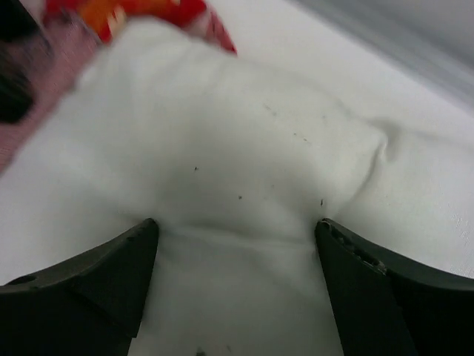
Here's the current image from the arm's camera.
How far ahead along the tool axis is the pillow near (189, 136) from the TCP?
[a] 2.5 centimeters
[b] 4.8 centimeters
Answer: b
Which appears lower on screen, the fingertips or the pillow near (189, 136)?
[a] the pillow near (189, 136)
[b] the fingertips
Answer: b
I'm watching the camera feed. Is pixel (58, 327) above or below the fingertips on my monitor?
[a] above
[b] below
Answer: b
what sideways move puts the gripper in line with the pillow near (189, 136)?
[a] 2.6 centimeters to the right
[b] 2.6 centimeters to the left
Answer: b
